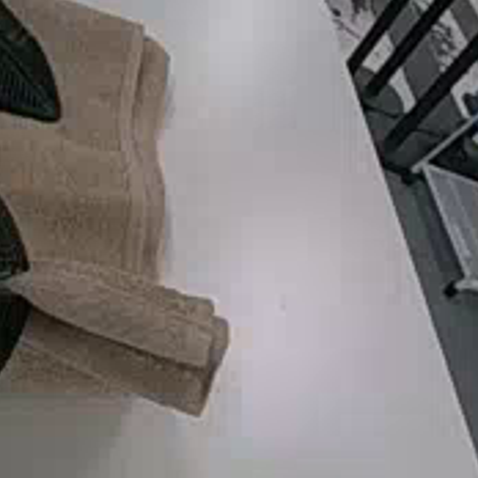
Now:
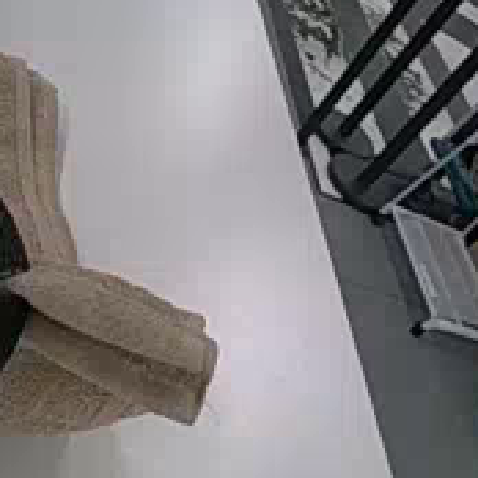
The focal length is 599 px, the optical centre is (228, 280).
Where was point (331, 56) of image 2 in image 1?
[358, 11]
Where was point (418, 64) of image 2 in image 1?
[449, 17]
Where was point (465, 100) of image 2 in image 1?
out of view
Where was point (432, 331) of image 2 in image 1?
[465, 291]
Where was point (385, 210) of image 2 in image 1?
[416, 168]
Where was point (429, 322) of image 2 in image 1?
[463, 283]
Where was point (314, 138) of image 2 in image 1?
hidden
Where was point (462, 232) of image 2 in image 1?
out of view
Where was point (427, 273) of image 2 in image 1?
[460, 232]
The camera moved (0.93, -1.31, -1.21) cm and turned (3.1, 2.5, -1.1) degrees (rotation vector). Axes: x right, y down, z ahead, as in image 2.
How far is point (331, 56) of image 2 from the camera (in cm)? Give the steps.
Same point in image 1: (358, 11)
Lens distortion: small
Corrected for the turn = (358, 11) rotated by (-3.1, -2.5, 1.1) degrees = (333, 53)
Shift in y = 53 - 56 = -3 px, too small to triangulate
Depth by eye ≈ 313.0 cm
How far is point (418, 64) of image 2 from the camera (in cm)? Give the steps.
Same point in image 1: (449, 17)
Lens distortion: small
Corrected for the turn = (449, 17) rotated by (-3.1, -2.5, 1.1) degrees = (420, 62)
Shift in x = 420 - 418 = 2 px, too small to triangulate
Depth by eye ≈ 380.7 cm
